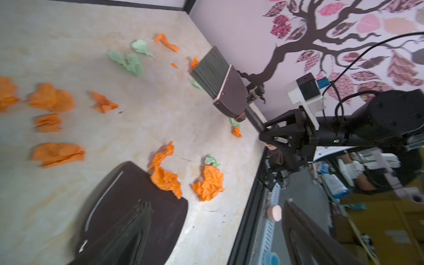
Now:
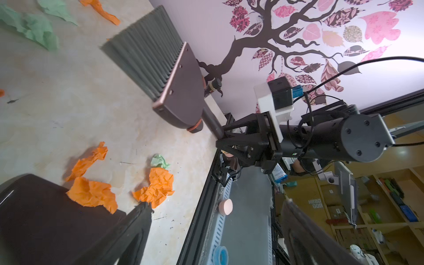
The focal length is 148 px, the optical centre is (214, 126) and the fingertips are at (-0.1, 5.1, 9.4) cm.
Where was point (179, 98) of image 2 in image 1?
[229, 97]
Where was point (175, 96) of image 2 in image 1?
[226, 95]
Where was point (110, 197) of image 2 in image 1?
[177, 185]
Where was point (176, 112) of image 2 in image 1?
[227, 105]
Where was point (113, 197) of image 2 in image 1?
[179, 186]
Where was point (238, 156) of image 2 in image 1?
[281, 148]
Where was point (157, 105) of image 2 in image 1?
[216, 100]
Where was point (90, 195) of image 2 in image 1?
[164, 181]
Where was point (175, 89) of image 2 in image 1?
[226, 92]
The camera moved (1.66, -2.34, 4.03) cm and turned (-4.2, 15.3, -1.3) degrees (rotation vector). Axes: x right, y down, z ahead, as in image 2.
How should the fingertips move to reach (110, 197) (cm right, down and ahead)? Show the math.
In image 1: (177, 185)
Lens distortion: small
With the camera's turn undone = (177, 185) rotated by (4.2, -15.3, 1.3) degrees = (131, 177)
Parallax in x = 131 - 110 = 21 px
Pixels from centre = 131 - 214 = -83 px
Depth = (focal length · move right - pixels from centre · move ahead) / parallax = (148 · 1.66 - (-83) · 4.03) / 21 = (245.68 - (-334.49)) / 21 = 580.17 / 21 = 27.6 cm
Right of the camera ≈ -19.4 cm
Down from the camera ≈ 12.4 cm
From the fingertips = (right, down, depth) - fingertips = (-19.4, 12.4, 27.6) - (-0.1, 5.1, 9.4) = (-19.3, 7.3, 18.2) cm
Is that point where the fingertips would close? no
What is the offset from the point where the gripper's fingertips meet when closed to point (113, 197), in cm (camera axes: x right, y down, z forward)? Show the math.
In image 1: (179, 186)
Lens distortion: small
With the camera's turn undone = (179, 186) rotated by (4.2, -15.3, 1.3) degrees = (134, 178)
Parallax in x = 134 - 113 = 21 px
Pixels from centre = 134 - 214 = -80 px
Depth = (focal length · move right - pixels from centre · move ahead) / parallax = (148 · 1.66 - (-80) · 4.03) / 21 = (245.68 - (-322.4)) / 21 = 568.08 / 21 = 27.1 cm
Right of the camera ≈ -18.6 cm
Down from the camera ≈ 12.2 cm
From the fingertips = (right, down, depth) - fingertips = (-18.6, 12.2, 27.1) - (-0.1, 5.1, 9.4) = (-18.5, 7.1, 17.7) cm
Is that point where the fingertips would close? no
